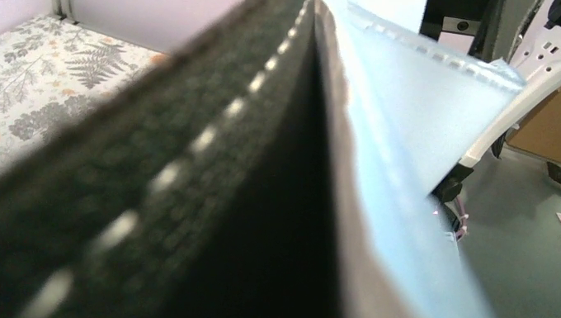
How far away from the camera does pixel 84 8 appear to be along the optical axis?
0.781 meters

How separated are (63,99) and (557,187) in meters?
1.004

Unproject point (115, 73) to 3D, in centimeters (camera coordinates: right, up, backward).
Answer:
(-30.5, 15.9, -66.2)

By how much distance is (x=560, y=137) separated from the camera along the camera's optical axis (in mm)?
799

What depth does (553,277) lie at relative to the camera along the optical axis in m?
0.585

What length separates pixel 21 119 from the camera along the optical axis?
1.749 ft

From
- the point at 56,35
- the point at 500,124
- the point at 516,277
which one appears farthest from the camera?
the point at 56,35

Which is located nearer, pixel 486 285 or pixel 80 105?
pixel 486 285

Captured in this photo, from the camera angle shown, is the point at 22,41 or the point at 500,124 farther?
the point at 22,41

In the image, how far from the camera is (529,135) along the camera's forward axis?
31.80 inches

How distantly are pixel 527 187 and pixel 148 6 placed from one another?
901 mm

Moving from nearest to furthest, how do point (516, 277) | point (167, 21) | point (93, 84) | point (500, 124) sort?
point (500, 124), point (516, 277), point (93, 84), point (167, 21)

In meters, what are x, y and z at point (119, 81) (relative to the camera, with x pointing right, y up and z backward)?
(-0.291, 0.140, -0.647)

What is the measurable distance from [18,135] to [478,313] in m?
0.702

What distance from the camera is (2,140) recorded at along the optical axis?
0.500 metres

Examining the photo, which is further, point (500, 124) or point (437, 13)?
point (500, 124)

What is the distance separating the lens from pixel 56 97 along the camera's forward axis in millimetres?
582

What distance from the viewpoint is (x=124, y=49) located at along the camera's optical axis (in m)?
0.717

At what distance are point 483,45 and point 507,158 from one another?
0.807 meters

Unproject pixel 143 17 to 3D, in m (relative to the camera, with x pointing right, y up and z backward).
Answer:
(-0.298, 0.308, -0.777)

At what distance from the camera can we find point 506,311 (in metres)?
0.514

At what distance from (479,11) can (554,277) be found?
616mm

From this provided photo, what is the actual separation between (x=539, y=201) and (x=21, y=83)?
99.1cm
